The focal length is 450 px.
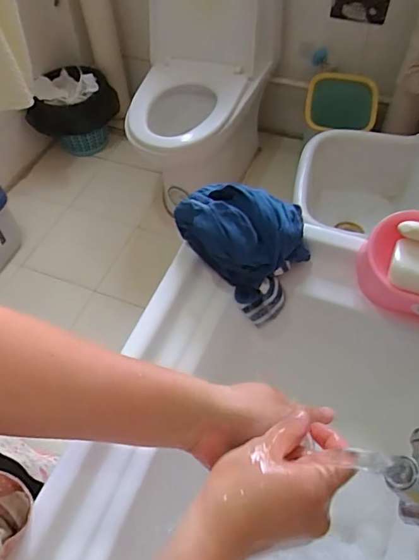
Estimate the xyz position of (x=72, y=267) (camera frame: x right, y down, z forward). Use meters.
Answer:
(-0.548, -0.052, 1.786)

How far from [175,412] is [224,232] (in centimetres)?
23.7

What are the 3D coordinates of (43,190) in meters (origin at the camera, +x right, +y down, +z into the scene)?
(-0.685, -0.368, 1.842)

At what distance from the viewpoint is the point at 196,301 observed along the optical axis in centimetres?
54.4

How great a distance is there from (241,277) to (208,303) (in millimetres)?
51

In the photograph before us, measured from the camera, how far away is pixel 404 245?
1.649ft

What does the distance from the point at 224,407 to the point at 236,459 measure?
4.7cm

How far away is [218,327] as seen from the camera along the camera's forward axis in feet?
1.746

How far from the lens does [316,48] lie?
5.502 ft

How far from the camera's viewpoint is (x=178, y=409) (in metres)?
0.334

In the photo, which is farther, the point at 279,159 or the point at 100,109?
the point at 279,159

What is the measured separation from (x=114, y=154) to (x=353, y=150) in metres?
1.011

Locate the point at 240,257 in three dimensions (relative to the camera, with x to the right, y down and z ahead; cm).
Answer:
(3.6, -2.6, 51.3)

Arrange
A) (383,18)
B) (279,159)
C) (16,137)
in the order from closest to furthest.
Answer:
(383,18) → (16,137) → (279,159)

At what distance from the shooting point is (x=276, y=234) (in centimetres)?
50.9

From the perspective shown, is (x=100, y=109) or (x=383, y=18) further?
(x=100, y=109)

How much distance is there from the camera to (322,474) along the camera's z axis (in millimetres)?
287

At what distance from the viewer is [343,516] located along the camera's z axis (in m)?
0.510

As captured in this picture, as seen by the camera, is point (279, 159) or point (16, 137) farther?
point (279, 159)

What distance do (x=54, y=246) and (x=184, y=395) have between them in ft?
5.242

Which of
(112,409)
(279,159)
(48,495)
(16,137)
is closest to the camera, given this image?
(112,409)

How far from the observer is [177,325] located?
0.523m

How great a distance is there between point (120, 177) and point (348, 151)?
0.920 m
